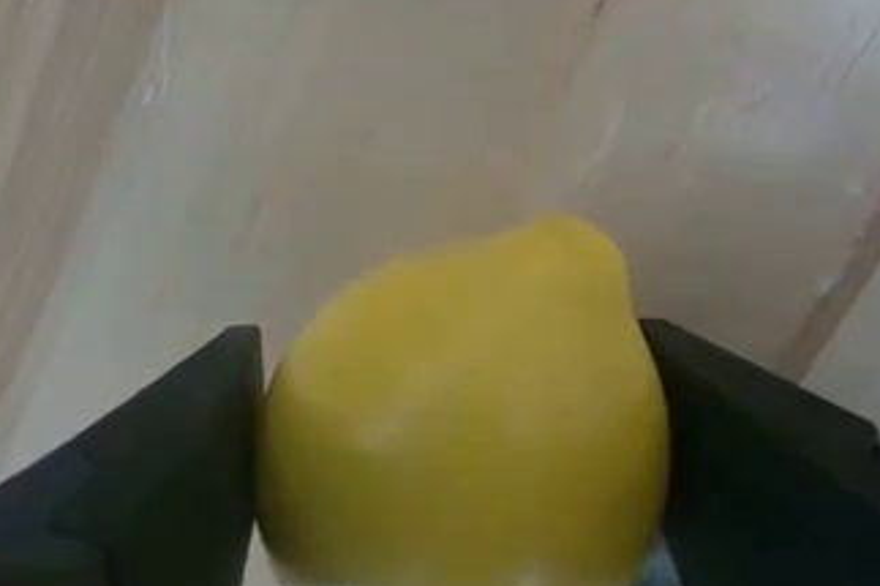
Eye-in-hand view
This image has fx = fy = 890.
(1) How far would my fingertips travel in a straight line to get to the yellow toy lemon? Use cm. Roughly is fine.
Solution: 3 centimetres in a straight line.
